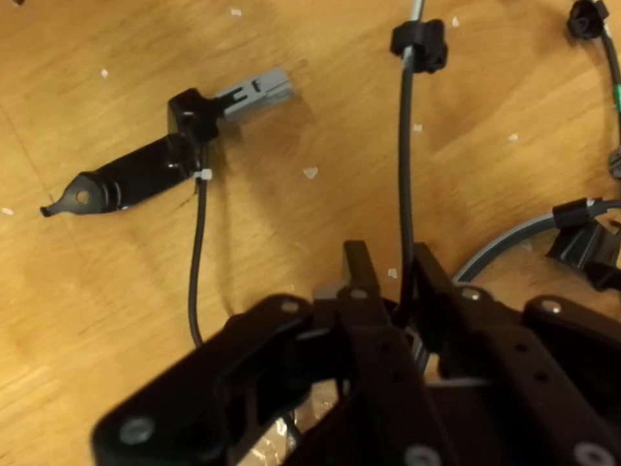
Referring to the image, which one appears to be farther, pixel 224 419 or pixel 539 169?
pixel 539 169

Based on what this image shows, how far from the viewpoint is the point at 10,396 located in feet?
0.946

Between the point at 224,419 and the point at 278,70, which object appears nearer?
the point at 224,419

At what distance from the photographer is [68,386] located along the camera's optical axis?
28.4cm

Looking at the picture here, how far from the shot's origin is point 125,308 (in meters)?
0.281

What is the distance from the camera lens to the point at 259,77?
271mm

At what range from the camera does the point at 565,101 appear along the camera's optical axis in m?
0.259

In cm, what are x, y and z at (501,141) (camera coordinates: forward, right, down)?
(26.3, 10.5, -5.0)

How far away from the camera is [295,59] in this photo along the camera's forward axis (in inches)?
10.74

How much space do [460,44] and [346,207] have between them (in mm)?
110

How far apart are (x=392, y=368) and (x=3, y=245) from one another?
284mm

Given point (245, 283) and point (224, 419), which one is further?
point (245, 283)

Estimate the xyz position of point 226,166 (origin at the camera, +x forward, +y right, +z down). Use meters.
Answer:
(0.278, -0.049, -0.039)

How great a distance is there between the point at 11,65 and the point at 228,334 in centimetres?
27.4

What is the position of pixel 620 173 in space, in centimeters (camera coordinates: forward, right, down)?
(25.2, 16.4, -3.1)

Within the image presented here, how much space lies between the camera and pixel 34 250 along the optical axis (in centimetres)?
28.7

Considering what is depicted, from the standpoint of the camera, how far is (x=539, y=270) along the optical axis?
261 millimetres

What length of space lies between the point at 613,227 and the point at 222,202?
0.707ft

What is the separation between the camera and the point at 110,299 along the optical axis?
0.282m

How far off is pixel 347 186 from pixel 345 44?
8.0 centimetres

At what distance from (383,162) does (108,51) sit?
0.578 feet
